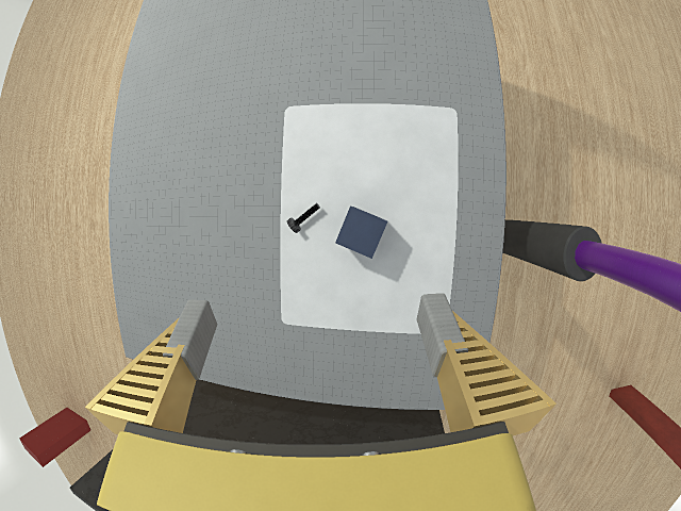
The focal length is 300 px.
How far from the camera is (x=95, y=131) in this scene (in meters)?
1.348

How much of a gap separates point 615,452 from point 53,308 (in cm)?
445.3

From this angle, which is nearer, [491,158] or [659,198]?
[491,158]

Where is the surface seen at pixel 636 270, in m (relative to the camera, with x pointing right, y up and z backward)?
(0.342, -0.018, -0.226)

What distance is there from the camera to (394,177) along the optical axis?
41.9 cm

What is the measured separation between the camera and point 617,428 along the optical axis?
1133mm

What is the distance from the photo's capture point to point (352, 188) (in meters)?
0.429

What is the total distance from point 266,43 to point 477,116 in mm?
367

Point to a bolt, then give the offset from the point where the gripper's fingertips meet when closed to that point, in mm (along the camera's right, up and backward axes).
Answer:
(301, 218), offset (-45, 77, -305)

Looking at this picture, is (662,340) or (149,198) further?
(662,340)

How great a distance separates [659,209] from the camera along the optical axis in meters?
0.952

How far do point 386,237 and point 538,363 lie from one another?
1.284 metres

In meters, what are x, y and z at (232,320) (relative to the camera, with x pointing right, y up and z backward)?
(-0.187, -0.113, -0.489)

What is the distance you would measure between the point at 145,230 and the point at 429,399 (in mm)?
607

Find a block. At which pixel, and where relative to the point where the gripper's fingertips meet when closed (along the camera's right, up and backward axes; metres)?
(361, 231), offset (0.038, 0.055, -0.259)

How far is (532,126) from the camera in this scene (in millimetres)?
1036

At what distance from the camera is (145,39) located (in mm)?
441

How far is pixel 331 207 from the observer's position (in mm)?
437

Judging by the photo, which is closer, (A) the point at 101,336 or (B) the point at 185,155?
(B) the point at 185,155
